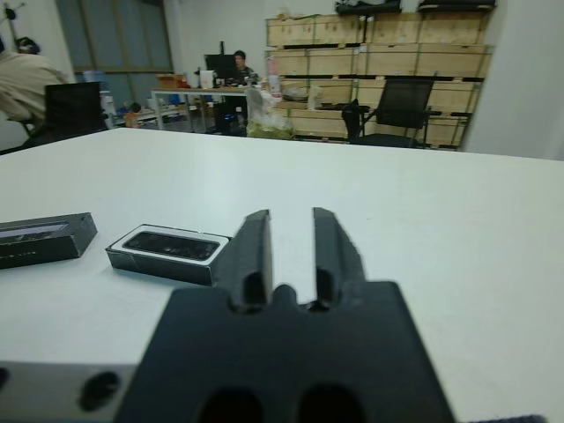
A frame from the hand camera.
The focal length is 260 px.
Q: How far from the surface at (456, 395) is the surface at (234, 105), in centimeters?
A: 414.6 centimeters
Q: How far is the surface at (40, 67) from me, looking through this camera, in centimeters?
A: 172.9 centimeters
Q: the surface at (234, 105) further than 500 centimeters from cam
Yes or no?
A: no
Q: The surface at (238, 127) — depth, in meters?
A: 3.849 meters
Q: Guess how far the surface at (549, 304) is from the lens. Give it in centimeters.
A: 20.8 centimeters
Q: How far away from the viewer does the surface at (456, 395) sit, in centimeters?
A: 14.9 centimeters
